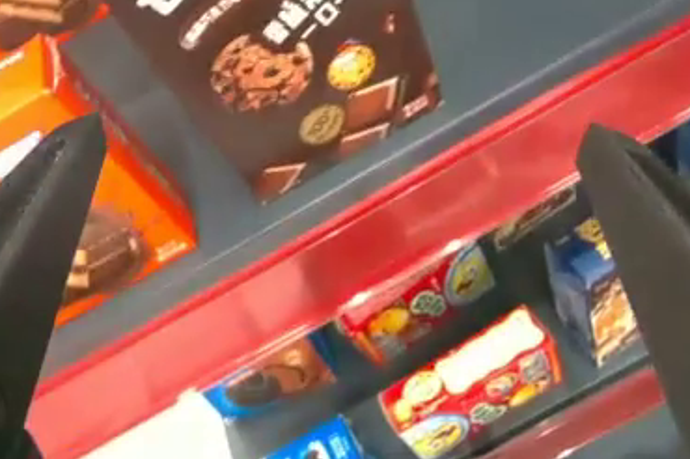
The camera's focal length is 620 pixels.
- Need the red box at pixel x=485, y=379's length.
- 13.9 cm
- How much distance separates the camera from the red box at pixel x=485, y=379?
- 47.6 cm
